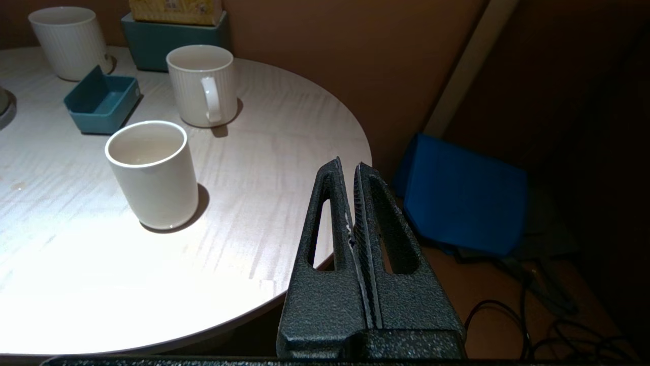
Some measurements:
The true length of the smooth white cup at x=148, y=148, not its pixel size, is 11.5 centimeters.
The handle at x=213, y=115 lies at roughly 47.4 centimeters from the camera.
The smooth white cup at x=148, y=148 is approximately 7.1 centimeters in width.
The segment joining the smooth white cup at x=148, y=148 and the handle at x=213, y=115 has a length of 14.2 centimeters.
